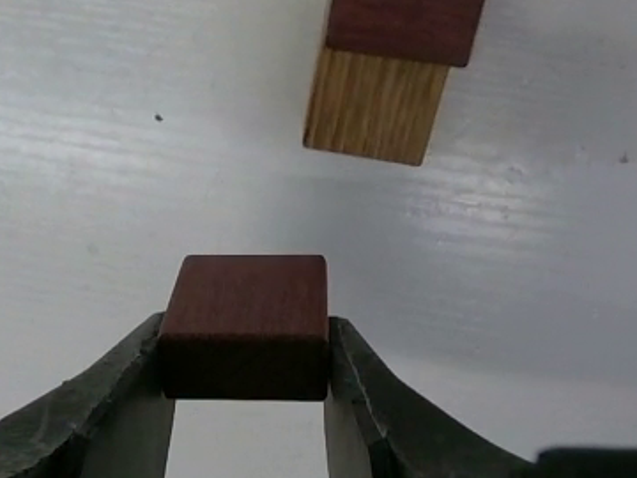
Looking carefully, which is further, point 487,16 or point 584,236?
point 584,236

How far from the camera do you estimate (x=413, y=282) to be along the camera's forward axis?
20.5cm

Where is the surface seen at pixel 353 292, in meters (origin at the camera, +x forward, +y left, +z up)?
(0.207, -0.010, -0.016)

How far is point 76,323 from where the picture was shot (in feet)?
0.703

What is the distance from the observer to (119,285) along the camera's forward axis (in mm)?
207

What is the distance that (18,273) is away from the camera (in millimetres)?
205

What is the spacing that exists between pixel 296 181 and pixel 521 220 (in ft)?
0.206

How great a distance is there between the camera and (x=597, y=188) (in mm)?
190

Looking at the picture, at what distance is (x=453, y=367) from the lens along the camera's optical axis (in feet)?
0.727

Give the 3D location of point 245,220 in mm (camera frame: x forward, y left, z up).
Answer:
(195, 21, 5)

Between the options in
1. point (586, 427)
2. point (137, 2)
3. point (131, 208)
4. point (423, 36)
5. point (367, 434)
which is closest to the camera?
point (367, 434)

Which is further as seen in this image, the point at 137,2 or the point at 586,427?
the point at 586,427

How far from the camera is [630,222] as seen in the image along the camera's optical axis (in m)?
0.195

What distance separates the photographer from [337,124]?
165mm

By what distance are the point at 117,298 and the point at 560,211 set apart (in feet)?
0.429

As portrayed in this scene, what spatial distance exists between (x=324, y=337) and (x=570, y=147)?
0.097 m

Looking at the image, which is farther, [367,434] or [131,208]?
[131,208]

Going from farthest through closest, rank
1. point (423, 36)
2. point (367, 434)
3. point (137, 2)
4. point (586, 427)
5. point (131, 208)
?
point (586, 427)
point (131, 208)
point (137, 2)
point (423, 36)
point (367, 434)

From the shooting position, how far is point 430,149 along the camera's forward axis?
7.25 inches

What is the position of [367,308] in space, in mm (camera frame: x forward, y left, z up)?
(211, -14, -21)

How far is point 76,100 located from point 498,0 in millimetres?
107

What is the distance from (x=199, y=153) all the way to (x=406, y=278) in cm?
7.0
